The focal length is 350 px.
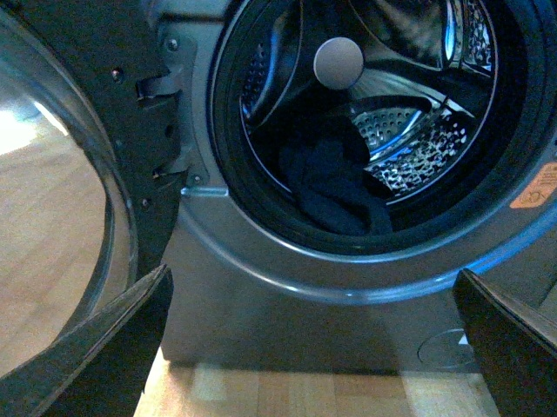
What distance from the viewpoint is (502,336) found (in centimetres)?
7.8

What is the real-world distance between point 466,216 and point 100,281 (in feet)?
1.414

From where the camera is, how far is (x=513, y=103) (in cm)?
38.4

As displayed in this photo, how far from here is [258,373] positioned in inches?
23.29

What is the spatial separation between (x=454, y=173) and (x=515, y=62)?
145mm

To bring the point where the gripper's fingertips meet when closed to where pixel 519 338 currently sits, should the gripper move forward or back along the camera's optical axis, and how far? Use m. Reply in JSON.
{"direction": "back", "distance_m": 0.028}

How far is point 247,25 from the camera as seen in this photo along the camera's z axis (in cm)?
33.0

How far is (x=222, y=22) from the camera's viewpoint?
1.048 feet

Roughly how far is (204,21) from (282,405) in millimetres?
542

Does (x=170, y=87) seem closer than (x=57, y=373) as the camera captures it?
No

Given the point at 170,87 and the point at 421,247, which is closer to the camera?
the point at 170,87

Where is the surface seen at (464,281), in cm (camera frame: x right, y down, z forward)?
(5.0, 1.9, 9.3)

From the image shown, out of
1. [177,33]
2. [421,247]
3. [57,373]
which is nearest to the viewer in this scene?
[57,373]

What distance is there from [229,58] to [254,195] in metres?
0.167

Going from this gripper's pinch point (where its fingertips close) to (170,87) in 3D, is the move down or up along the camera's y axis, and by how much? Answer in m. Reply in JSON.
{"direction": "up", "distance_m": 0.140}

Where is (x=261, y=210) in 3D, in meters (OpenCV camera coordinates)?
(-0.021, -0.004, 0.454)

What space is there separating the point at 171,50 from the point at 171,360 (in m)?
0.496

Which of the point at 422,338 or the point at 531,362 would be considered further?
the point at 422,338

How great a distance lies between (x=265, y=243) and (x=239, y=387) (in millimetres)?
274

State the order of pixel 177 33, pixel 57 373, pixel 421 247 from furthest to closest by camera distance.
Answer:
pixel 421 247 → pixel 177 33 → pixel 57 373

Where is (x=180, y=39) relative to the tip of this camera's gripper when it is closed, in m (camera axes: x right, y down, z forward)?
(-0.102, -0.182, 0.222)

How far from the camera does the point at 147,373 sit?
0.285ft

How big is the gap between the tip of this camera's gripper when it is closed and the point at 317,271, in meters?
0.390

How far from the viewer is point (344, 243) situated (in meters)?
0.484

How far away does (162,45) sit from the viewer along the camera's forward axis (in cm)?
32.4

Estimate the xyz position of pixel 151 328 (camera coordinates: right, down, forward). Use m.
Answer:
(-0.031, 0.029, 0.085)

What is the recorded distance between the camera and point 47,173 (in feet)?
0.806
